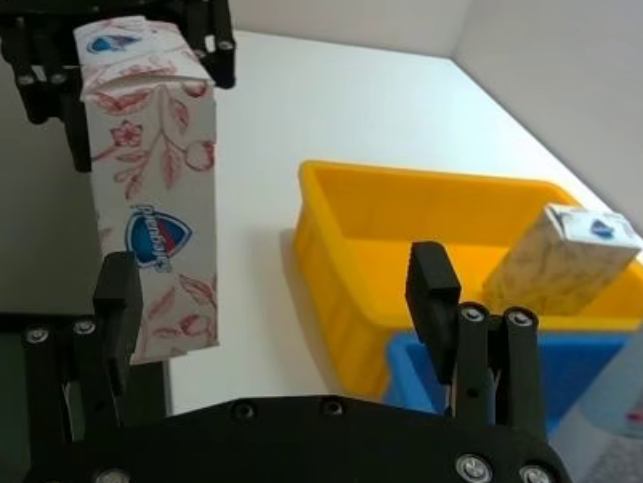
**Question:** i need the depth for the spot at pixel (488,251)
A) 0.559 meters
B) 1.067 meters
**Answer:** A

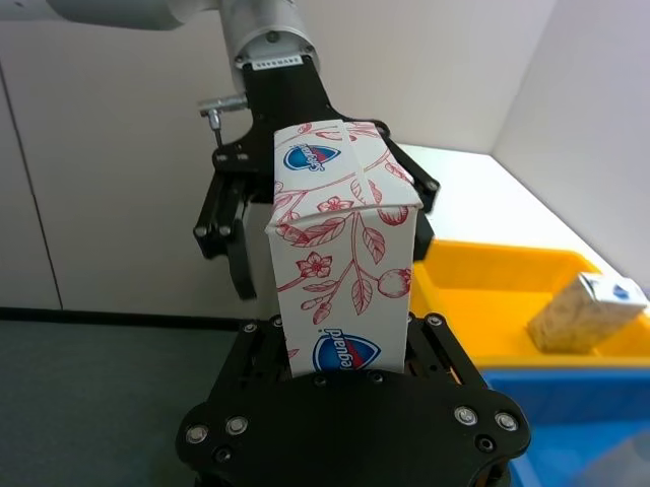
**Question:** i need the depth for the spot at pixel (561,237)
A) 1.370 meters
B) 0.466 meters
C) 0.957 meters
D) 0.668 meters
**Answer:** D

